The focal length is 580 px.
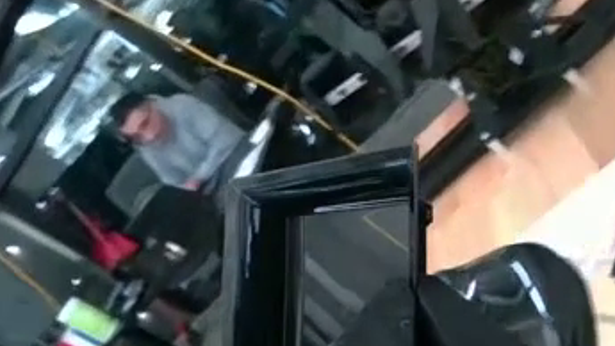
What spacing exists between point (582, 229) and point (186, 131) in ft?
7.866

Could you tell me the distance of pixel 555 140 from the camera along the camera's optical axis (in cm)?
55.5

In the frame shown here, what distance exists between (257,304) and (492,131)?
54.9cm

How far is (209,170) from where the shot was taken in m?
2.592

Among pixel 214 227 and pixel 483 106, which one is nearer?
pixel 483 106

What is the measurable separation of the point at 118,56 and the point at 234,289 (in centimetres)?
326.5

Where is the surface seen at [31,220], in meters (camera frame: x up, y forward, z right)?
(-0.294, 3.678, -1.680)

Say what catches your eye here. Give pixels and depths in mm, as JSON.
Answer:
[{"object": "square black plate", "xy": [323, 275], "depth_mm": 125}]

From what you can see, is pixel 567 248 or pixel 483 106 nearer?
pixel 567 248

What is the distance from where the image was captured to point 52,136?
343.5 cm

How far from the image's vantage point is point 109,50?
3.170 meters

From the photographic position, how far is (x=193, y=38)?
9.676 feet

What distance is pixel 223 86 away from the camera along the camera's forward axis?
2.832 m

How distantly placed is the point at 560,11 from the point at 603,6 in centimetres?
9.1

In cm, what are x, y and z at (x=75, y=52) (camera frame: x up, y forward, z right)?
(63.3, 320.6, -121.7)

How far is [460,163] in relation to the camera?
2.187 ft

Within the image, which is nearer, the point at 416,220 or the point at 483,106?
the point at 416,220

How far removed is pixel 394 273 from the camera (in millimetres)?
116
